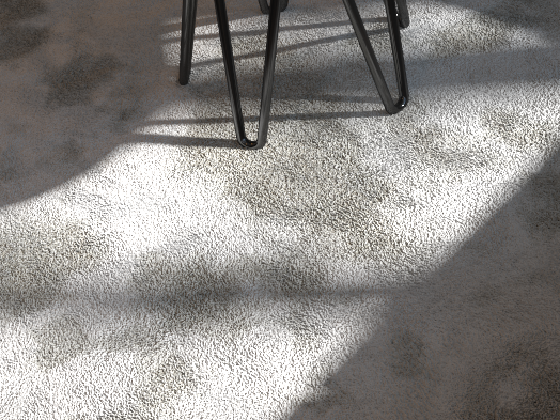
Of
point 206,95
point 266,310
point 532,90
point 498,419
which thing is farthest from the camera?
point 206,95

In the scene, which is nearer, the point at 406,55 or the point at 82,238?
the point at 82,238

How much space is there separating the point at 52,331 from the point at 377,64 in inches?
31.2

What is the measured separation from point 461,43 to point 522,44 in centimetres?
12

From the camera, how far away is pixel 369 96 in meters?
1.99

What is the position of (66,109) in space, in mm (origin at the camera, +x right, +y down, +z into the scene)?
(-471, -222, 2102)

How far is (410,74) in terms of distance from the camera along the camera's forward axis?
2.02 metres

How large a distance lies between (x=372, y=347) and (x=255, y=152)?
0.56m

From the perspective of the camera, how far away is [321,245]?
169 cm

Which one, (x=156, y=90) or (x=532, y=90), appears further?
(x=156, y=90)

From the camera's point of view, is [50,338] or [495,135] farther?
[495,135]

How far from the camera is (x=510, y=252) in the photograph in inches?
63.9

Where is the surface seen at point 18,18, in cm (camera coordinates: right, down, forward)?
(-66, -48, 243)

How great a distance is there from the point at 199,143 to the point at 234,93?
0.45ft

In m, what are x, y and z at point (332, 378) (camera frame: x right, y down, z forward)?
(0.08, 0.26, 1.47)

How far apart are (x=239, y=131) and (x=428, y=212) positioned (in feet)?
1.38

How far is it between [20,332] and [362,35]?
83cm

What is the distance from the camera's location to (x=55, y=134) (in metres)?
2.04

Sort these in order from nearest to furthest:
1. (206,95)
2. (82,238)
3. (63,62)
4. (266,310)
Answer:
(266,310)
(82,238)
(206,95)
(63,62)

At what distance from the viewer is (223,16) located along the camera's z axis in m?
1.81

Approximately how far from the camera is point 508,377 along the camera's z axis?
1433 millimetres

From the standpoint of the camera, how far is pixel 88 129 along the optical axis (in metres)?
2.04

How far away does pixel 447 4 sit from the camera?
2190 millimetres
